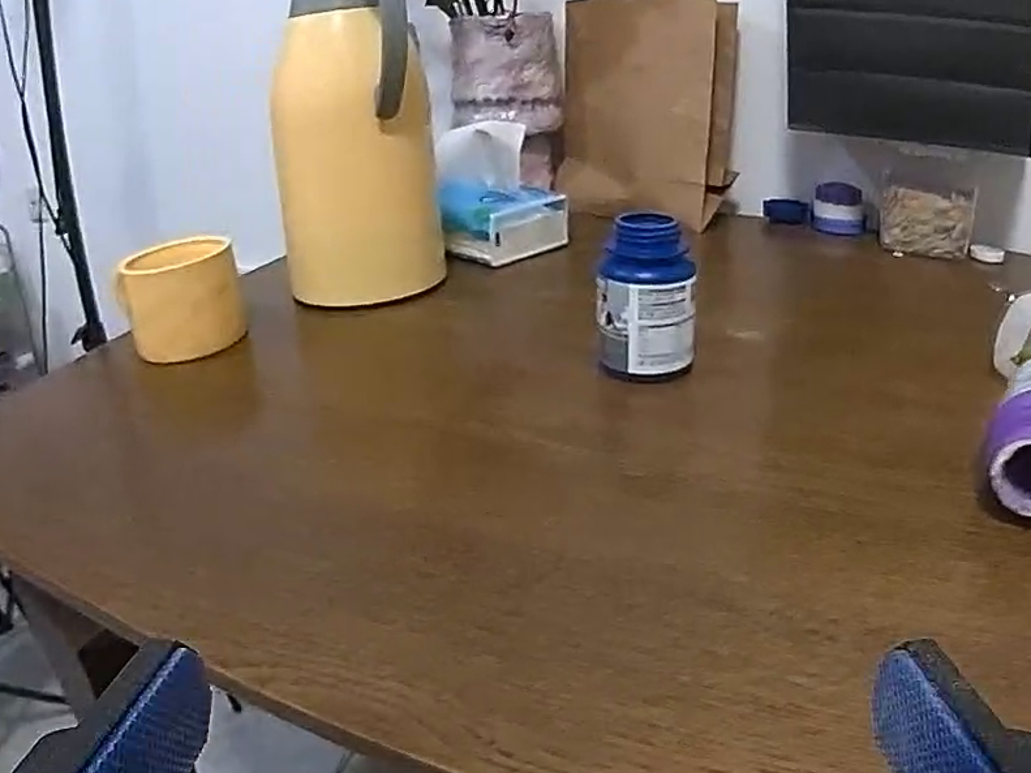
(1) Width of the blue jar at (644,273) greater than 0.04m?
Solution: yes
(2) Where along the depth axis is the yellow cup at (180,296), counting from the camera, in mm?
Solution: 551mm
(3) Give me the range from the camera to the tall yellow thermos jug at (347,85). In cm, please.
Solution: 56.8cm
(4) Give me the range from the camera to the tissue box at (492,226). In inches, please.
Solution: 28.2in
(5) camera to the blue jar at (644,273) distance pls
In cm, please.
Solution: 47.5cm
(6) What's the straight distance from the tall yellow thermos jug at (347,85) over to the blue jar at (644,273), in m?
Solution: 0.285m
